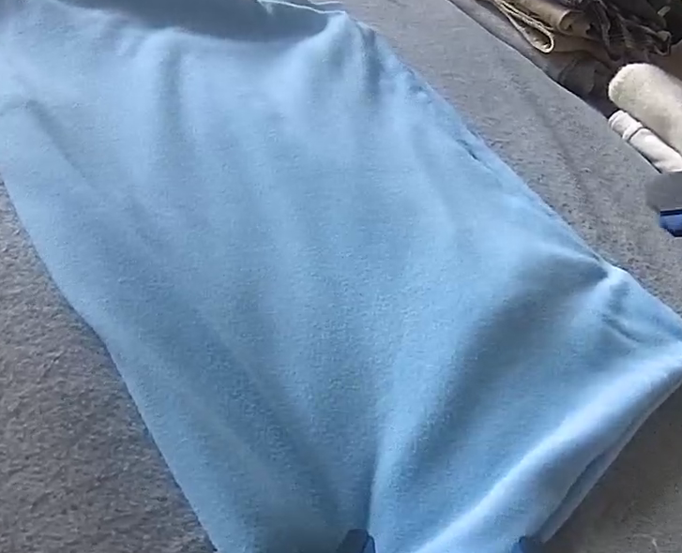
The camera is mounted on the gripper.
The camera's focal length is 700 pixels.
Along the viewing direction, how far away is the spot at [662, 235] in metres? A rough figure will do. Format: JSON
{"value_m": 0.43}

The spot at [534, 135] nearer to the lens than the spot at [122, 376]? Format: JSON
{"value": false}

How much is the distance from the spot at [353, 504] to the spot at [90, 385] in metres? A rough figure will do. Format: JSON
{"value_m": 0.07}

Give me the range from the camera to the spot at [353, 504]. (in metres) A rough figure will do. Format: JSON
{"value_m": 0.16}

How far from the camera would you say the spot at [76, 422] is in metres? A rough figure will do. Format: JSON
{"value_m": 0.15}

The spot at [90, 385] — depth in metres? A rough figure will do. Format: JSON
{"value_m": 0.15}

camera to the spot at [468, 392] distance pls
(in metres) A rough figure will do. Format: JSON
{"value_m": 0.20}

